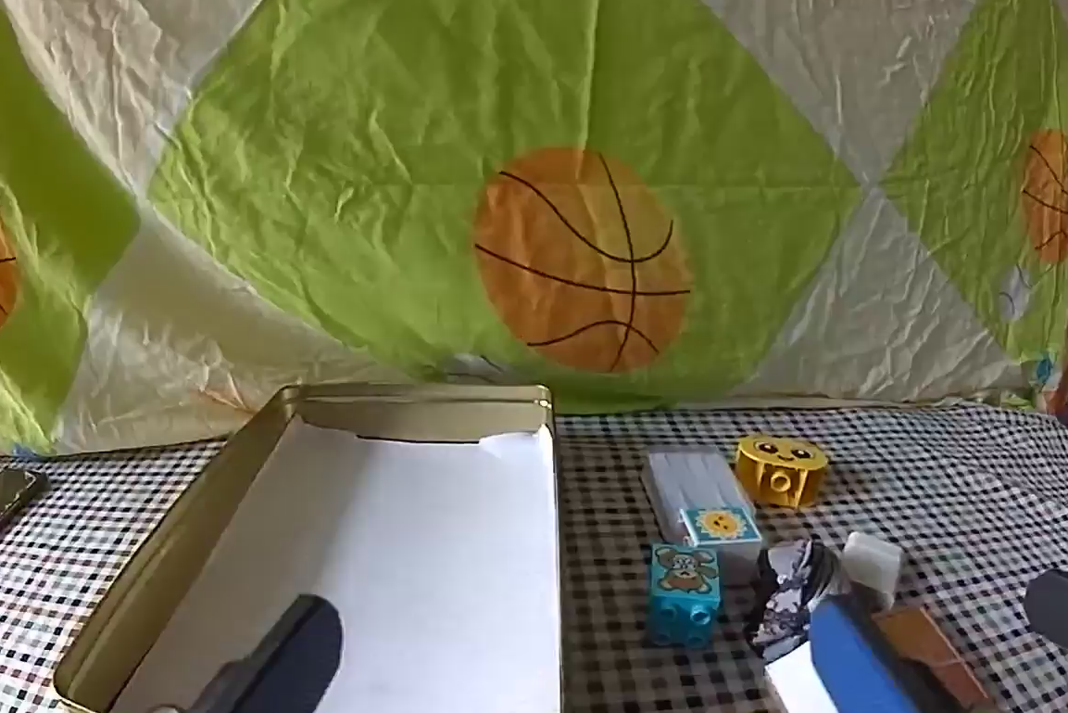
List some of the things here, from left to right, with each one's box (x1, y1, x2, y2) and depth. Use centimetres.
1. white small box: [642, 450, 763, 585], 32.5 cm
2. blue toy block: [647, 543, 722, 648], 23.9 cm
3. yellow toy block: [735, 434, 828, 508], 34.8 cm
4. black patterned cloth: [746, 538, 854, 664], 23.8 cm
5. white small box: [841, 530, 903, 608], 27.1 cm
6. brown rectangular block: [874, 606, 990, 709], 22.8 cm

